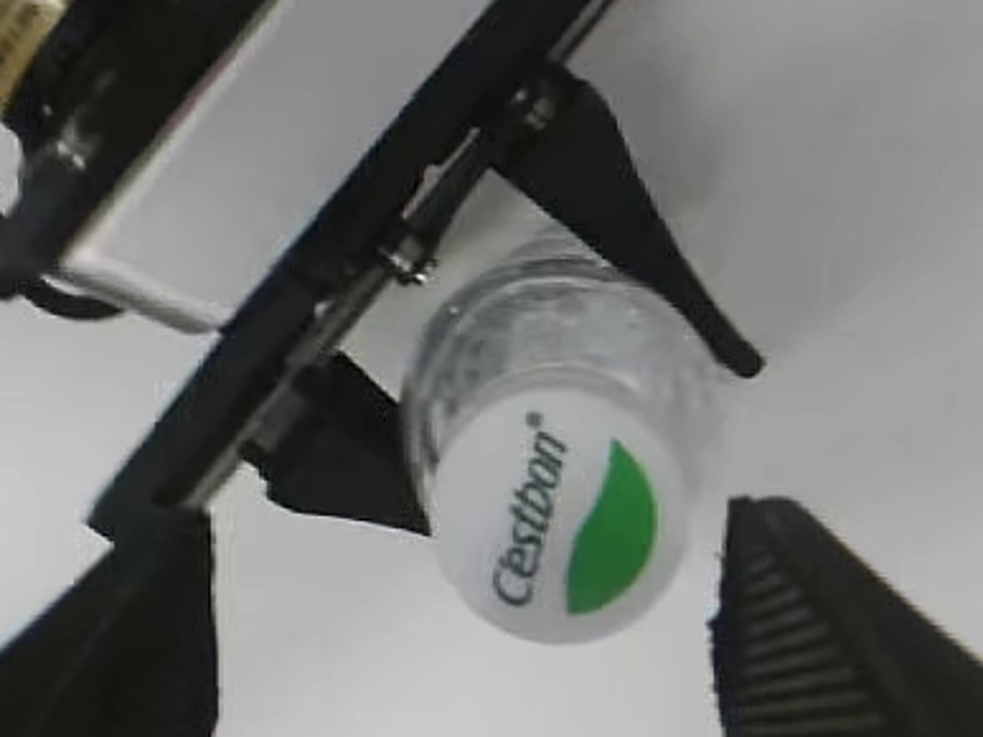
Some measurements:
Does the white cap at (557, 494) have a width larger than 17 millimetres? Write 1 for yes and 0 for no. 1
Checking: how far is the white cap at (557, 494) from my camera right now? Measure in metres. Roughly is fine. 0.15 metres
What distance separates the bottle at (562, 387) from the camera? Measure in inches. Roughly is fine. 6 inches
